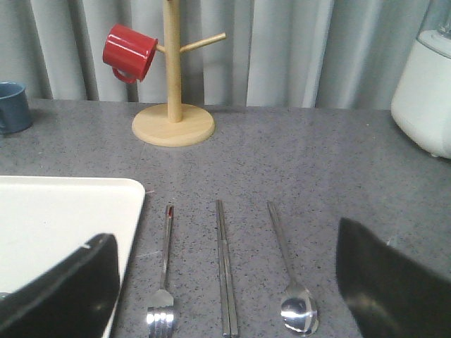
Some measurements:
Input: Suppose a tracker confused the two and placed the fork at (x=160, y=310) at the spoon at (x=298, y=308)'s location. In the image, is its error toward the left or right?
Output: Right
Input: With the photo rotated by one half turn, is the fork at (x=160, y=310) to the left or right of the spoon at (x=298, y=308)?
Output: Right
